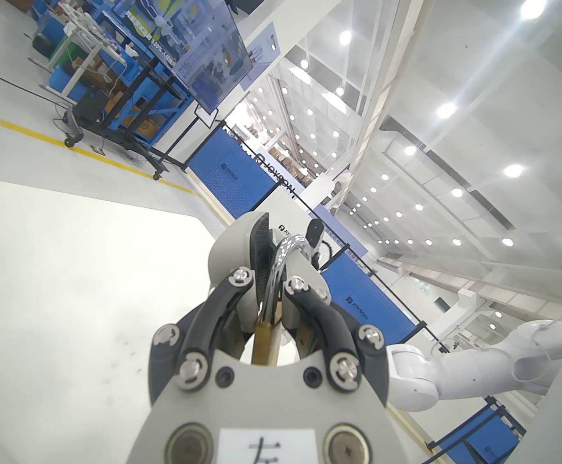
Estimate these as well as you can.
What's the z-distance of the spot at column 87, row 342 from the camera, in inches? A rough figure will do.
10 inches.
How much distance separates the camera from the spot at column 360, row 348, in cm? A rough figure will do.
7 centimetres.
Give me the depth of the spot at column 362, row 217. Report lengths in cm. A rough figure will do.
674 centimetres.
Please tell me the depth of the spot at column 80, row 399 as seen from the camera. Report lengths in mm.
199 millimetres.
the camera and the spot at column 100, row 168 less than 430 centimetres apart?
Yes.
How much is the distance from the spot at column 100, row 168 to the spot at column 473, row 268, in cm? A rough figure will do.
801 centimetres.
